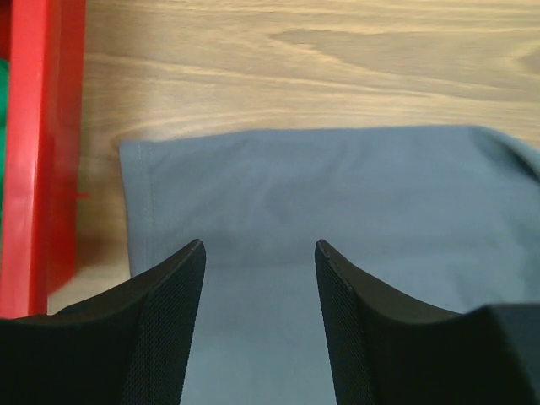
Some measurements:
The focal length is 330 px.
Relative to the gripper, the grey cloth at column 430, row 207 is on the right.
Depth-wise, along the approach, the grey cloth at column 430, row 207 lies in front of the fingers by 3 inches.
